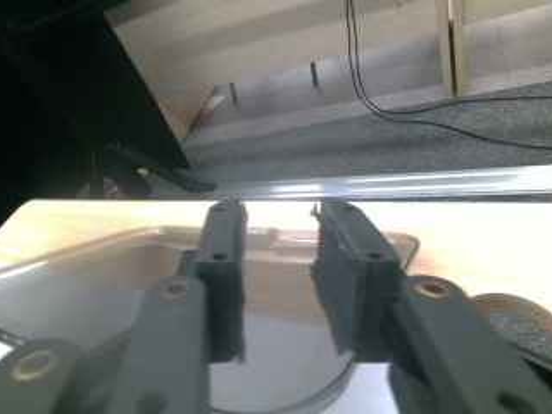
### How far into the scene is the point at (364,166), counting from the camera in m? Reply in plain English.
Around 1.23 metres.

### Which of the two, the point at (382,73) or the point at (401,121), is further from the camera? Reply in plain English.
I'd go with the point at (382,73).

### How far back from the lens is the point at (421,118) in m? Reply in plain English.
Its depth is about 1.27 metres.

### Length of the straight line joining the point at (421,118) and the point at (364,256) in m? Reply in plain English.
Estimated: 1.32 metres.

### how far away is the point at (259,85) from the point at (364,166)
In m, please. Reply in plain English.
About 0.88 metres apart.

